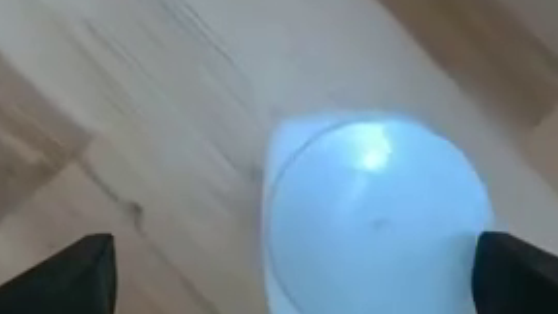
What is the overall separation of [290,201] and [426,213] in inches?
0.92

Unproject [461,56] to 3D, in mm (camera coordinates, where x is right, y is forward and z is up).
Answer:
(55, 208, 31)

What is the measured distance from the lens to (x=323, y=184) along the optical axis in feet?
0.381

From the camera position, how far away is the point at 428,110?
0.206 meters

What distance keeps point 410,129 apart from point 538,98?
0.107 m

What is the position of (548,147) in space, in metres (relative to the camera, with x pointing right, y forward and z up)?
(0.081, 0.207, 0.003)

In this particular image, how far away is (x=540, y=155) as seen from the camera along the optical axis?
0.207 metres

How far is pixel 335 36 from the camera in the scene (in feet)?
0.674

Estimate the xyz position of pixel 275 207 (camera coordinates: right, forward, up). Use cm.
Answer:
(-0.1, 11.5, -0.9)

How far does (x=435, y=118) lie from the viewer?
0.674ft

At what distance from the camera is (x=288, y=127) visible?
201mm

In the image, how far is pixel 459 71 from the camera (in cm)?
20.7

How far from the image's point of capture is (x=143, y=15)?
20.2 centimetres

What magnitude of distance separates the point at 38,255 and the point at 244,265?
61 mm

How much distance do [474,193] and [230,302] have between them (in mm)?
99

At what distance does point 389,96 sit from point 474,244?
0.095 m

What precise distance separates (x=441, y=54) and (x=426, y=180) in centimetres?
10.0

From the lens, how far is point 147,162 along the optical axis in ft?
0.649
